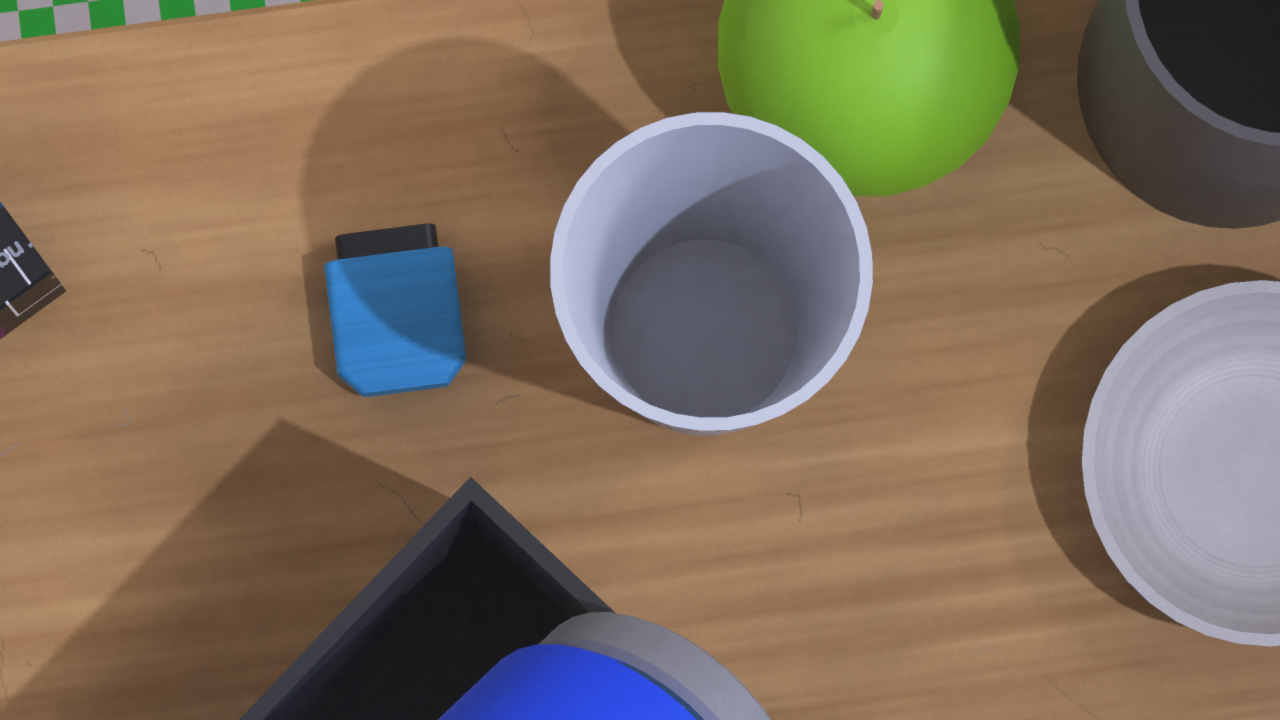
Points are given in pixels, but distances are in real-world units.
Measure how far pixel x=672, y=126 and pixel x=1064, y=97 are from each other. 0.143 m
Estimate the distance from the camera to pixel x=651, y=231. 1.138 m
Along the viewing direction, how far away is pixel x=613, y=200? 1.093 m
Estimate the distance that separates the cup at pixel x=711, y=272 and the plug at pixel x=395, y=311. 0.081 m
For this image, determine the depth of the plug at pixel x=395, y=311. 1.148 m
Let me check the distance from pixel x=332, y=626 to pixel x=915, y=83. 0.193 m
